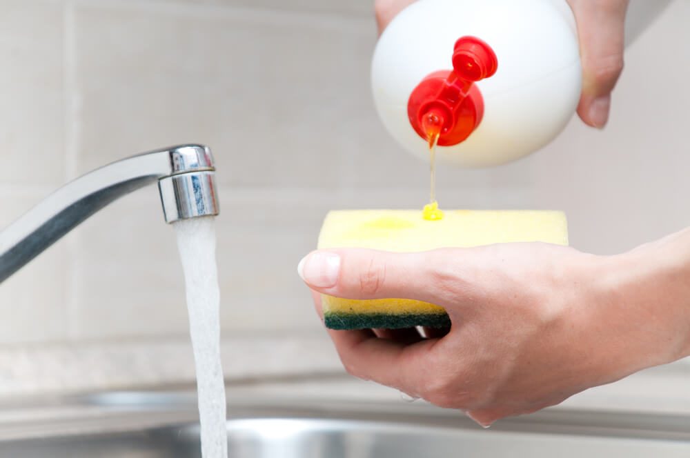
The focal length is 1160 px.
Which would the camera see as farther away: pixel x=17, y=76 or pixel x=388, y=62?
pixel x=17, y=76
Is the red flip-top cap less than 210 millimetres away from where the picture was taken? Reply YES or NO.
NO
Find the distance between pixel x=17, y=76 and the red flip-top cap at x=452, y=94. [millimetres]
268 millimetres
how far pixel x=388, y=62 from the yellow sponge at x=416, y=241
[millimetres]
74 millimetres
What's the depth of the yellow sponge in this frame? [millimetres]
424 millimetres
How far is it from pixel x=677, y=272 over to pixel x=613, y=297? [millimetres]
24 millimetres
